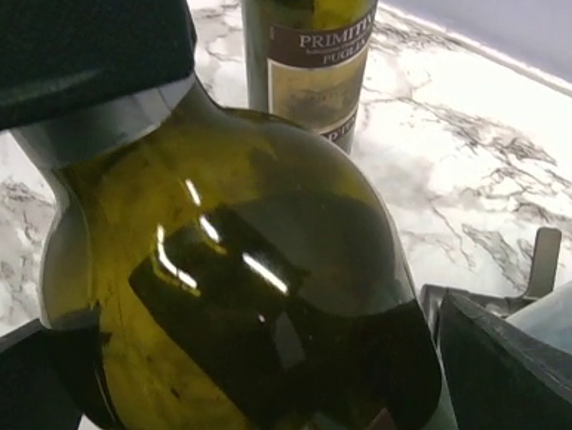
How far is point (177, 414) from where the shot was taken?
0.097 meters

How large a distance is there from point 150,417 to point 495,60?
49.5 cm

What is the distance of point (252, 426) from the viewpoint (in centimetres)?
9.8

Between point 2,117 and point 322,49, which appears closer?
point 2,117

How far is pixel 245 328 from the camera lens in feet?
0.306

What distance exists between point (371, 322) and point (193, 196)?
0.040 meters

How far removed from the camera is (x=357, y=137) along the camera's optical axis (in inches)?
18.48

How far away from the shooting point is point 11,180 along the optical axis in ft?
1.466

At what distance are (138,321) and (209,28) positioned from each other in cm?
47.1

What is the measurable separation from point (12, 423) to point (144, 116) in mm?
63

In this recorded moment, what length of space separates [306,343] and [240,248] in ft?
0.065

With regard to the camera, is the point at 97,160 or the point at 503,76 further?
the point at 503,76

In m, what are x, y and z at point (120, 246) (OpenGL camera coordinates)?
(-0.026, -0.005, -0.092)

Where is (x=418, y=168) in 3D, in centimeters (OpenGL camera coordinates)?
(10.4, 3.6, -45.5)

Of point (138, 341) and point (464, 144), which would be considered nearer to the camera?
point (138, 341)

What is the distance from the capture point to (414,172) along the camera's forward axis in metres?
0.454

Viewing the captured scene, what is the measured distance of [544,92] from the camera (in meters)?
0.496

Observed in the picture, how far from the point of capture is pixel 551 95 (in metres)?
0.494

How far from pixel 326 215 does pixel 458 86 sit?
1.426 ft

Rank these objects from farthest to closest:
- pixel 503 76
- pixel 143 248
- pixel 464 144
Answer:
pixel 503 76, pixel 464 144, pixel 143 248

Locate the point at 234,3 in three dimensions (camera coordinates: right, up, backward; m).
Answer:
(-0.047, 0.194, -0.542)

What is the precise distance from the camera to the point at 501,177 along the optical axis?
1.485 feet

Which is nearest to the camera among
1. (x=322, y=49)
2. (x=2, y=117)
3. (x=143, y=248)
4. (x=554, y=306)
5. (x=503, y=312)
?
(x=2, y=117)
